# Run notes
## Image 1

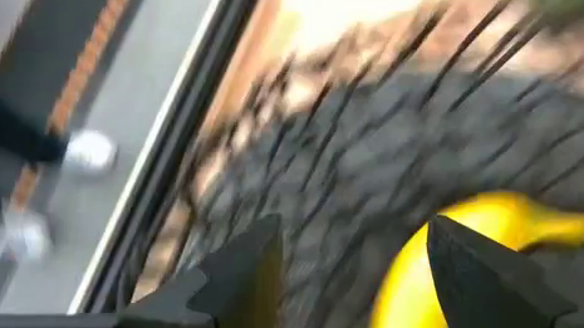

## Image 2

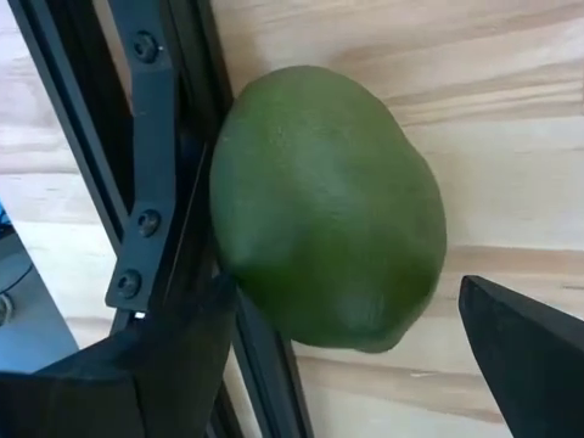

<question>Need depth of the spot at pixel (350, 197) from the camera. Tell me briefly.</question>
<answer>0.091 metres from the camera.</answer>
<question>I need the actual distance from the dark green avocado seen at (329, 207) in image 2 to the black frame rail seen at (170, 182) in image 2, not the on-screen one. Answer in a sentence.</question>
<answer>That's roughly 0.047 metres.</answer>
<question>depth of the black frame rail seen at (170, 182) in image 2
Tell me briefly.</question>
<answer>0.111 metres, roughly.</answer>
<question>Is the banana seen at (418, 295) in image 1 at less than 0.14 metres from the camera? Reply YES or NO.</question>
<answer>NO</answer>
